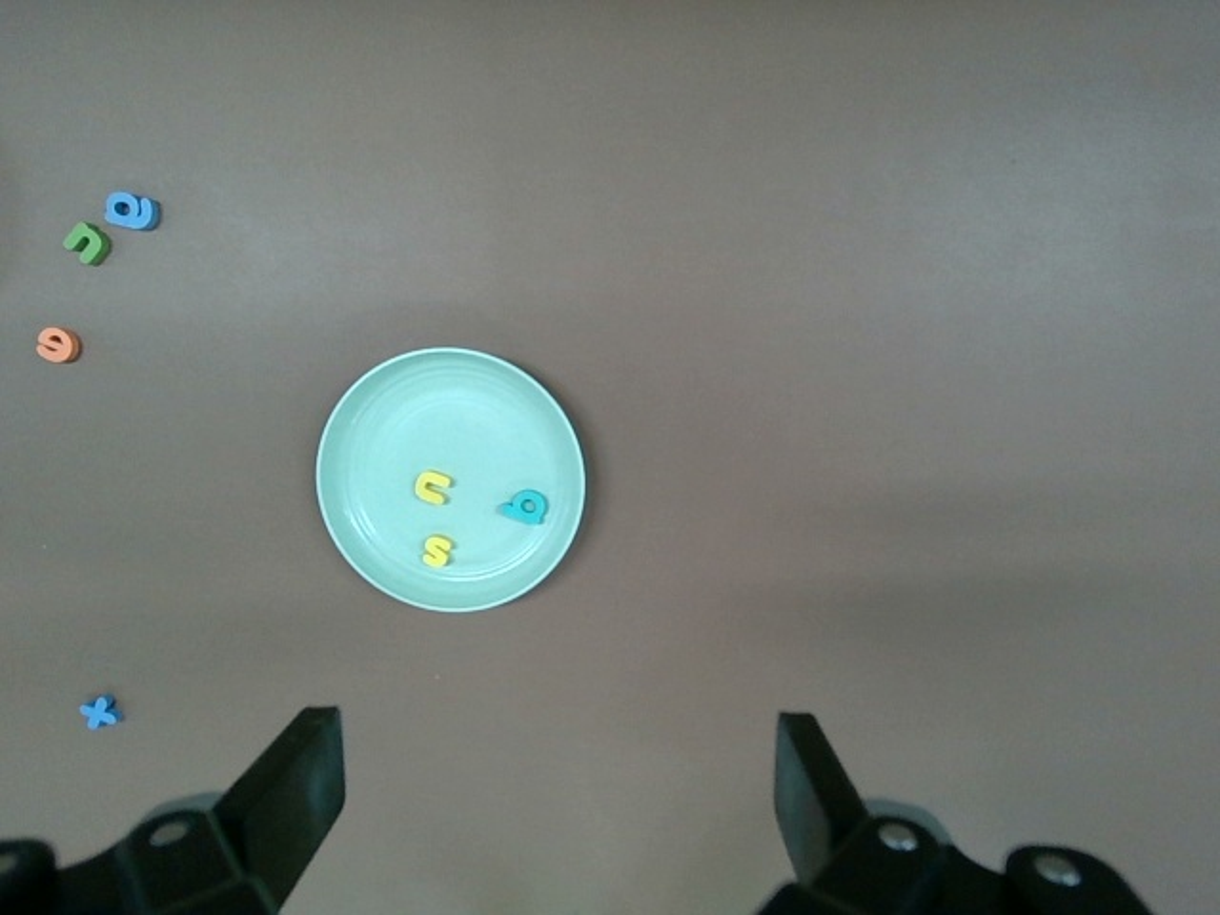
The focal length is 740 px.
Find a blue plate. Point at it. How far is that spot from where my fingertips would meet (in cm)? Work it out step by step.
Where the fingertips would meet: at (566, 729), depth ≈ 16.4 cm
Blue plate: at (460, 538), depth ≈ 57.2 cm
Ahead = object depth - fingertip depth = 57.2 - 16.4 = 40.8 cm
Right of the fingertips ≈ -10.9 cm
Down from the fingertips ≈ 0.1 cm
Total distance = sqrt(ahead^2 + right^2 + down^2) = sqrt(40.8^2 + (-10.9)^2 + 0.1^2) = 42.2 cm
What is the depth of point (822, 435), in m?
0.560
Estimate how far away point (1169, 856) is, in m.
0.612
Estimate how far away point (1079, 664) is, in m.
0.587
